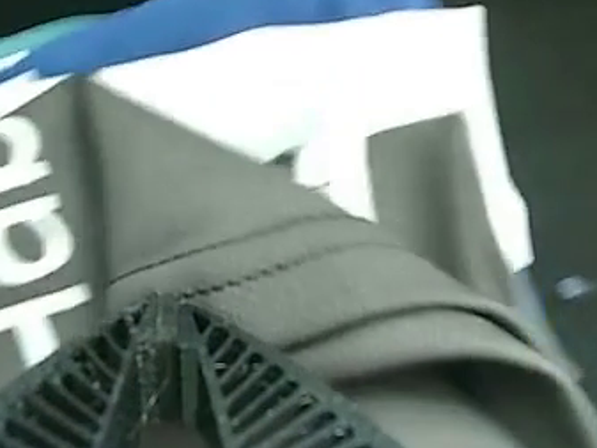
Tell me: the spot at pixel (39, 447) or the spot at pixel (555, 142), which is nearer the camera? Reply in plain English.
The spot at pixel (39, 447).
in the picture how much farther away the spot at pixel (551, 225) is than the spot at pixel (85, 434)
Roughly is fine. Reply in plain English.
The spot at pixel (551, 225) sits 130 mm further back.
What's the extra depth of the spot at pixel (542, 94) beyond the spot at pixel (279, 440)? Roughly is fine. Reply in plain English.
140 mm more distance.
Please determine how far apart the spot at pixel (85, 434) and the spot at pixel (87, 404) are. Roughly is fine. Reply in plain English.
Close to 7 mm.
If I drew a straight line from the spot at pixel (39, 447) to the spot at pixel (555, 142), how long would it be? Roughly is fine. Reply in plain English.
About 179 mm, straight-line.
